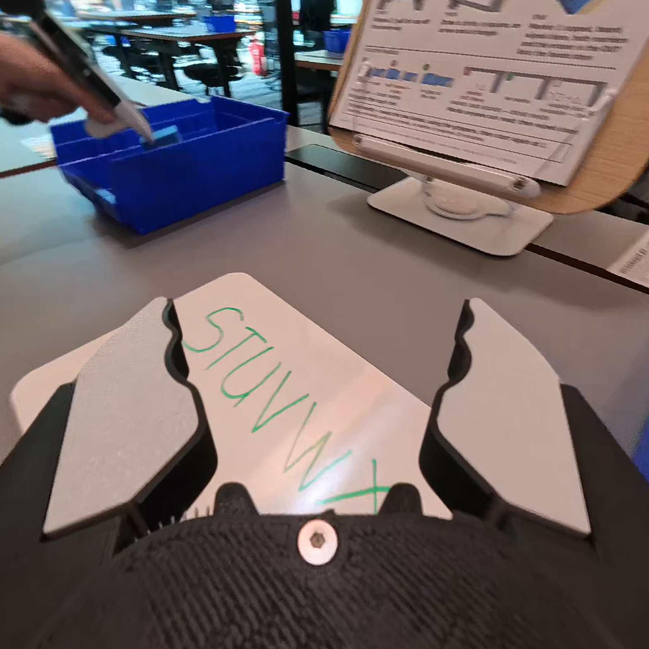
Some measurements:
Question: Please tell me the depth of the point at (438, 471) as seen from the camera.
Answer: Approx. 73 millimeters

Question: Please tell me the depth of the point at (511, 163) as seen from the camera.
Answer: Approx. 323 millimeters

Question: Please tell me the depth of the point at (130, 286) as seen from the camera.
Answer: Approx. 365 millimeters

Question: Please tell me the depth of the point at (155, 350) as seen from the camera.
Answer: Approx. 92 millimeters

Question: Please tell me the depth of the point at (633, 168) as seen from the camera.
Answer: Approx. 280 millimeters

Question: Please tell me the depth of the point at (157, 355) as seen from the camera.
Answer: Approx. 91 millimeters

